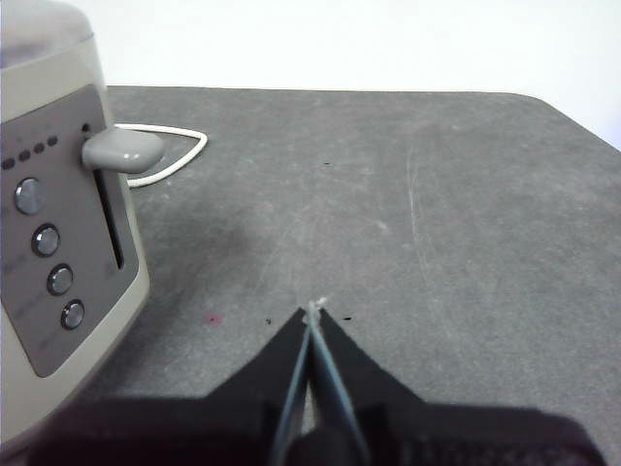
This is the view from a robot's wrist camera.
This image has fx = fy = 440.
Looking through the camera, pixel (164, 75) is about 71.9 cm away.
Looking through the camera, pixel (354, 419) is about 7.5 cm away.
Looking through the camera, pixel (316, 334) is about 11.0 cm away.
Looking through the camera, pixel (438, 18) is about 68.9 cm away.
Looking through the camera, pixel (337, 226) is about 39.1 cm away.
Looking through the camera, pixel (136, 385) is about 24.7 cm away.
